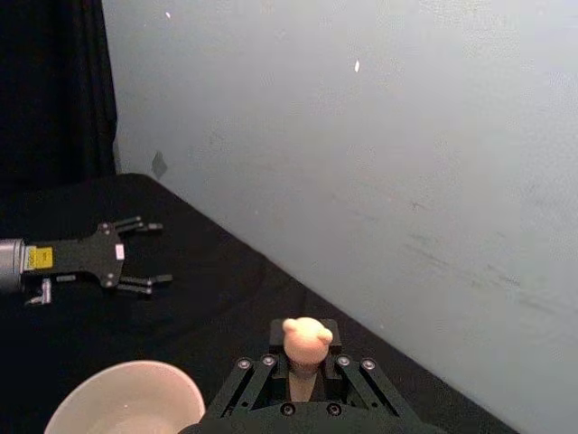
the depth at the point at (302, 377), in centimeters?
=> 14.4 centimeters
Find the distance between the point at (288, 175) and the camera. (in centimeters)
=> 58.5 centimeters
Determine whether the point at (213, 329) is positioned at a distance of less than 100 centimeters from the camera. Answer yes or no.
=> yes
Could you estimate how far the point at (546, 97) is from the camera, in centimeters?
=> 33.4 centimeters
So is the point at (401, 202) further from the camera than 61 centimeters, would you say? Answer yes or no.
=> no
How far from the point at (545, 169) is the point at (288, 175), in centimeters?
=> 34.7 centimeters
